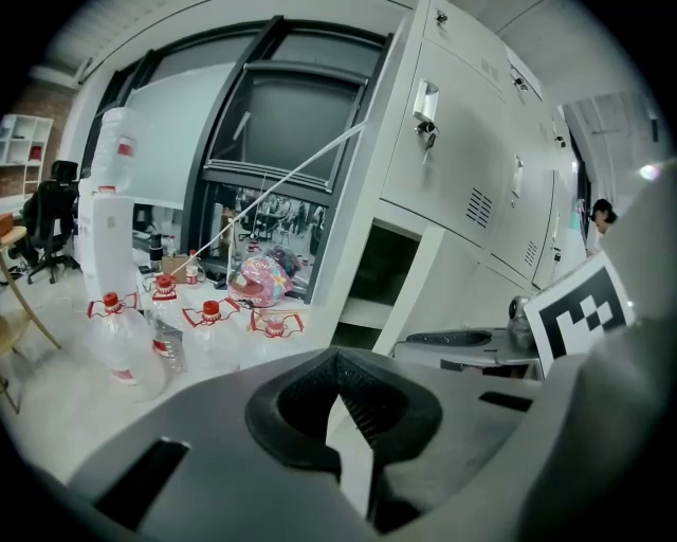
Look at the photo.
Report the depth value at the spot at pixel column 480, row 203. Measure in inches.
9 in
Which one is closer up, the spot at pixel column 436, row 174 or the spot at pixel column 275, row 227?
The spot at pixel column 436, row 174
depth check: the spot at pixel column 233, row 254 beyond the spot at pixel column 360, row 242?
Yes
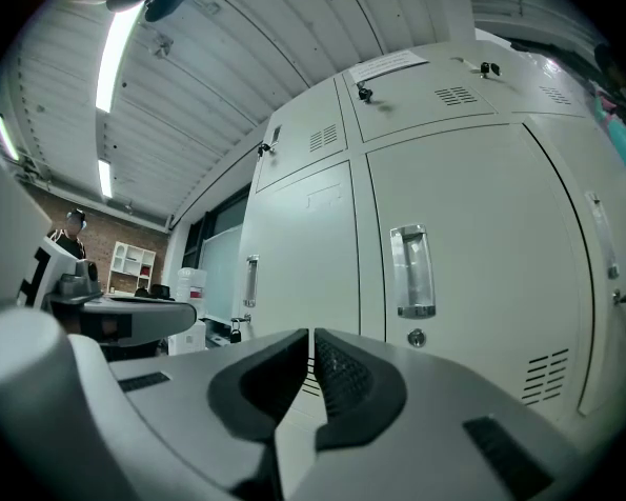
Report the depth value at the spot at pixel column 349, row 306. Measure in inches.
8 in
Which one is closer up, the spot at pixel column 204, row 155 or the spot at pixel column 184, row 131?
The spot at pixel column 184, row 131
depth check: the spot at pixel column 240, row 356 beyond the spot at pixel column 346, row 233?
No
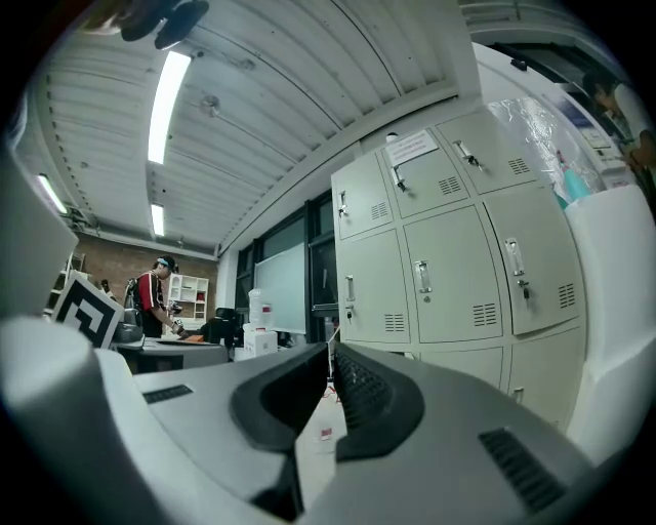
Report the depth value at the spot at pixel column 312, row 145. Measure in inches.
63 in
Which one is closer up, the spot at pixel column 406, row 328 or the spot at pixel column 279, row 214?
The spot at pixel column 406, row 328
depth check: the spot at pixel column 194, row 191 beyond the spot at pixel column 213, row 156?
Yes
